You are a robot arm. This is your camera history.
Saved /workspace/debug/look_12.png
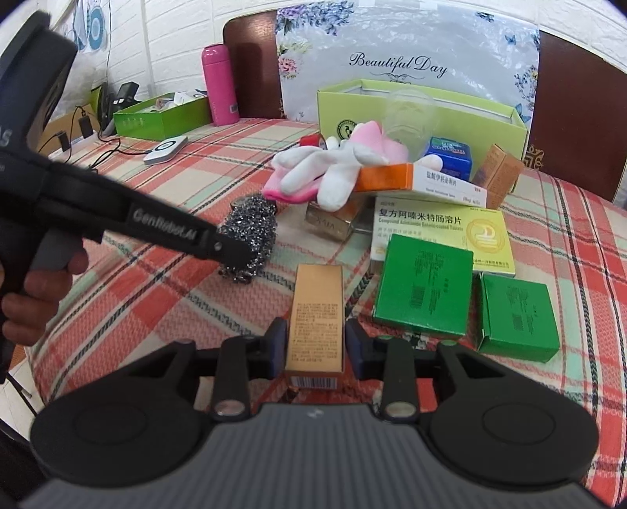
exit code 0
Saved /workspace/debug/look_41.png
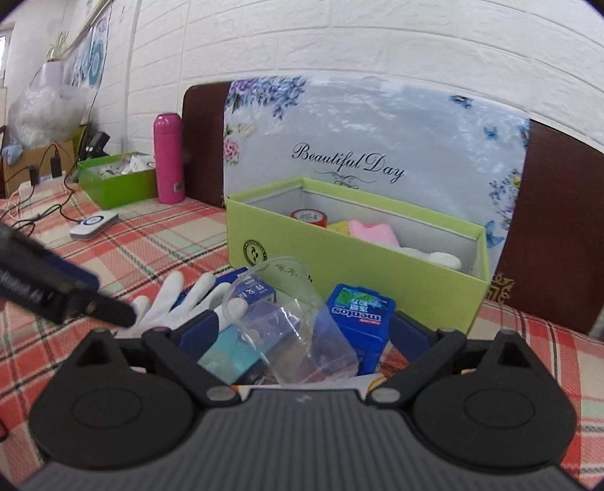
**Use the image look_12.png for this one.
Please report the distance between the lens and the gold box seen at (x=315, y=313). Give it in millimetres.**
roughly 138 mm

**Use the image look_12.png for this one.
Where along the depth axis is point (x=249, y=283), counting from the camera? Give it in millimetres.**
roughly 216 mm

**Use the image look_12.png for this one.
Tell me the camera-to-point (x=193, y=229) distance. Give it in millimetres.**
roughly 122 mm

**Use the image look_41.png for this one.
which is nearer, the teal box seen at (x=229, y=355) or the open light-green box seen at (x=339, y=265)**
the teal box

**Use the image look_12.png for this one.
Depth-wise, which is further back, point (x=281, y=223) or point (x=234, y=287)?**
point (x=281, y=223)

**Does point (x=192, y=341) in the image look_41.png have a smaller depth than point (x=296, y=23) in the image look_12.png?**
yes

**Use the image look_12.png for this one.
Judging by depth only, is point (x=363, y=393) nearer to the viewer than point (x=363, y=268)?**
yes

